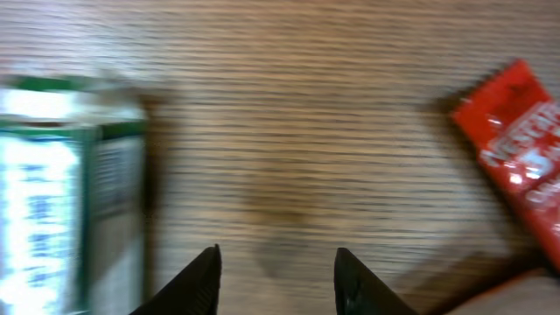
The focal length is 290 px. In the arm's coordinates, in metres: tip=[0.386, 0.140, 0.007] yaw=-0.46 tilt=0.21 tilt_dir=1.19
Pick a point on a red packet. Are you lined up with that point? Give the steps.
Red packet: at (506, 117)
Where the gripper would land: (277, 236)
Offset right in the image ~ 0.072 m
Offset up in the image ~ 0.048 m
Image right, in the arm's axes = (cos(yaw), sin(yaw)) = (cos(-0.46), sin(-0.46)) = (0.896, -0.444)
Image up, in the arm's axes = (-sin(yaw), cos(yaw)) = (0.444, 0.896)
Move = offset right * image right + offset up * image up = 0.072 * (0.896, -0.444) + 0.048 * (0.444, 0.896) = (0.086, 0.011) m
New position = tip + move = (0.386, 0.140) + (0.086, 0.011) = (0.472, 0.151) m
Distance to move = sqrt(0.086**2 + 0.011**2) = 0.087 m
Lined up (within 0.02 m)? 0.087 >= 0.02, so no
